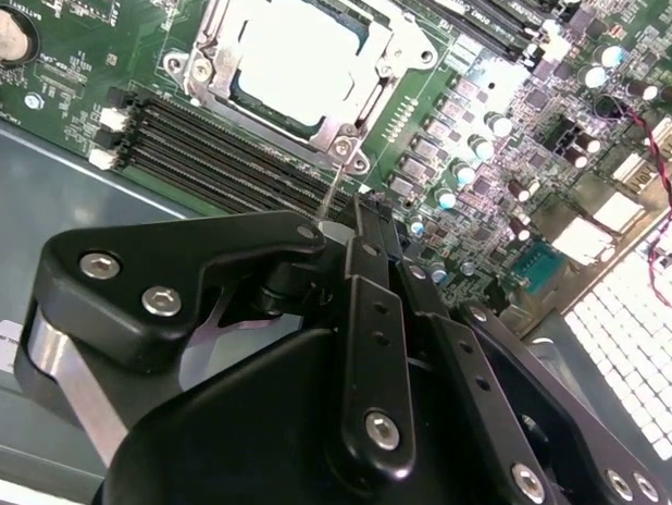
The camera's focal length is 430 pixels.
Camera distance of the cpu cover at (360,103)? 18.8 cm
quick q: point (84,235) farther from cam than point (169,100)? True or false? false
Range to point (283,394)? 7.1 cm
